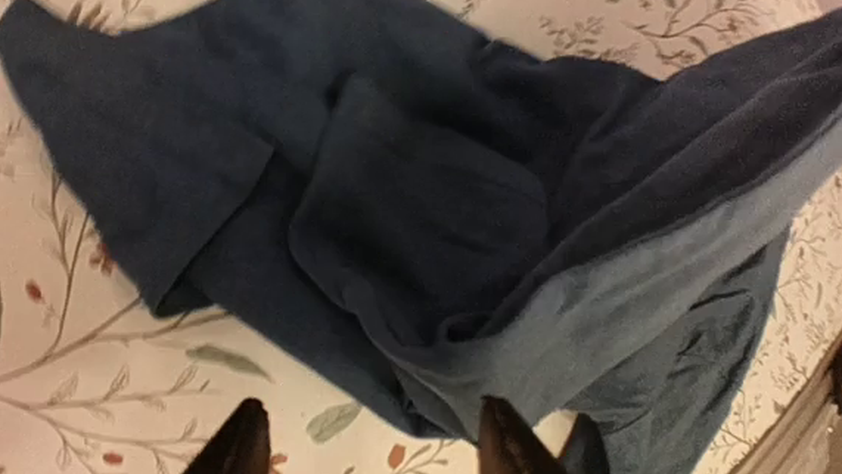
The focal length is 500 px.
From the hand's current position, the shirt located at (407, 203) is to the right.
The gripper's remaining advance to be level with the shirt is 0.106m.
